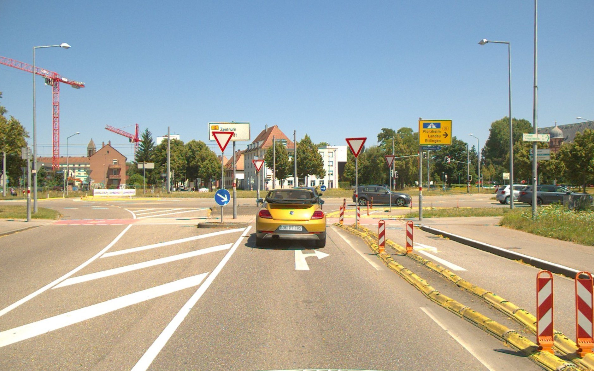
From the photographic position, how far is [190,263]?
10.0 m

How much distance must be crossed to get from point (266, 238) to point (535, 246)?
21.3ft

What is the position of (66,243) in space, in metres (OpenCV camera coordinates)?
(-6.71, 1.61, 14.93)

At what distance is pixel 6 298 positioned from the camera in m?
7.29

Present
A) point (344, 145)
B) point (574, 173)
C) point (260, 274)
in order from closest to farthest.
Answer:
1. point (260, 274)
2. point (344, 145)
3. point (574, 173)

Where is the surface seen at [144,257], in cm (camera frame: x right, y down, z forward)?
(-335, 151, 1126)

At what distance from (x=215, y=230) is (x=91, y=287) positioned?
9.03m

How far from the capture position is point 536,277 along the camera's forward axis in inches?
350

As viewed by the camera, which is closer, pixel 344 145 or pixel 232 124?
pixel 344 145

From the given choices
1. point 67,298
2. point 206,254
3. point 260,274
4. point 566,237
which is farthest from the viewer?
point 566,237

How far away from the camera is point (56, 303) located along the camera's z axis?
692 cm

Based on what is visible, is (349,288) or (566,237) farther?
(566,237)

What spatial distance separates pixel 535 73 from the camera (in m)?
18.2

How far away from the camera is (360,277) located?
8.75 metres

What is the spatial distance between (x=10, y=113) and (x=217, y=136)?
74.0 feet

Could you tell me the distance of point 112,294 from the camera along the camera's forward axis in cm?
739

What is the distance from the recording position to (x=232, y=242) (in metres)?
13.6

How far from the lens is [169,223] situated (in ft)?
71.7

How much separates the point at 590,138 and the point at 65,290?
73.0 ft

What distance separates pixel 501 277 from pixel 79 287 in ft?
23.1

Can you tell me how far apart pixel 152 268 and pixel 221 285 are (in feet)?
7.69

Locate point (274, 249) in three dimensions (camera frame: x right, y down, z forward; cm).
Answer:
(-56, 149, 1247)

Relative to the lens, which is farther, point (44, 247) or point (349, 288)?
point (44, 247)
